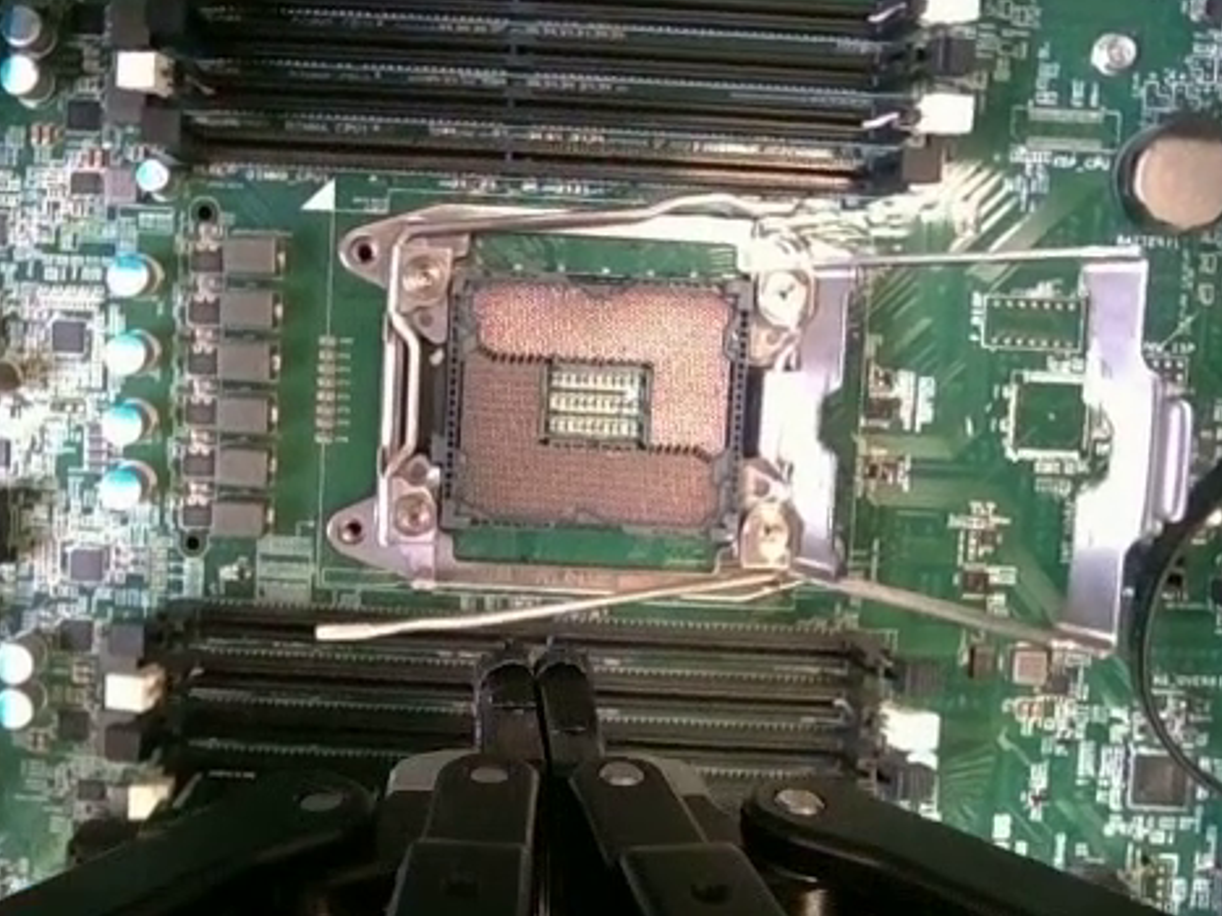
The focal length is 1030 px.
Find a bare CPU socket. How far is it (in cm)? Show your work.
Location: (579, 412)
Endpoints: (449, 401), (742, 407)
Span in pixels = √((742 - 449)² + (407 - 401)²) = 293 px
Actual span ≈ 5.8 cm
Distance = focal length · actual span / span in pixels = 1030 · 5.8 / 293 = 20.4 cm
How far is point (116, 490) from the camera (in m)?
0.20
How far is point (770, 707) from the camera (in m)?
0.20
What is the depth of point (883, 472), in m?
0.21
